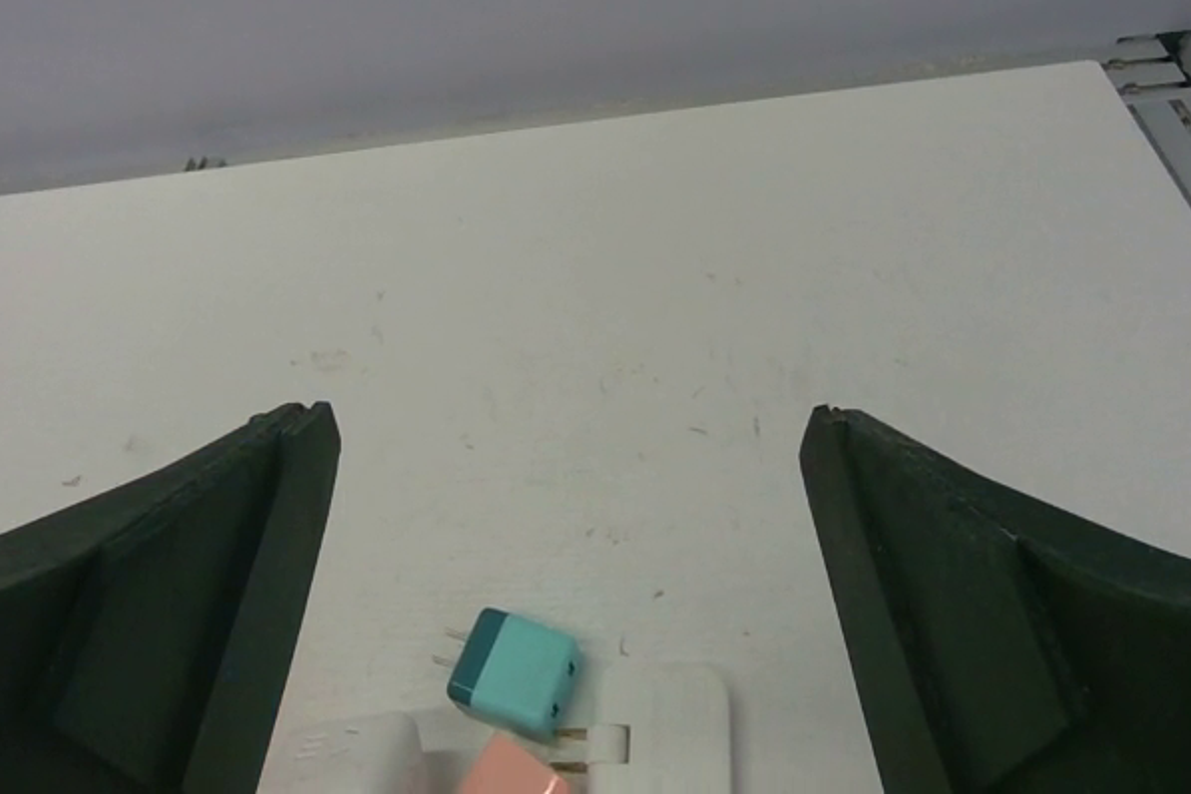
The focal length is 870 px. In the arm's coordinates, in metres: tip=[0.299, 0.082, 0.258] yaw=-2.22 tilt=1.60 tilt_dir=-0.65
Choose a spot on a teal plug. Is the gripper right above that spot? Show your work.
Teal plug: pixel (517, 669)
Spot straight below the gripper: (692, 789)
Offset right in the picture ≈ -0.066 m
Offset up in the picture ≈ 0.043 m
Picture right, in the arm's axes = (cos(yaw), sin(yaw)) = (cos(-2.22), sin(-2.22)) = (-0.605, -0.797)
Picture up, in the arm's axes = (-sin(yaw), cos(yaw)) = (0.797, -0.605)
Move = offset right · picture right + offset up · picture up = -0.066 · (-0.605, -0.797) + 0.043 · (0.797, -0.605) = (0.074, 0.027) m
Target = tip + move = (0.299, 0.082) + (0.074, 0.027) = (0.373, 0.109) m
Distance to move = √(0.074² + 0.027²) = 0.079 m
Lined up (within 0.02 m)? 0.079 ≥ 0.02, so no
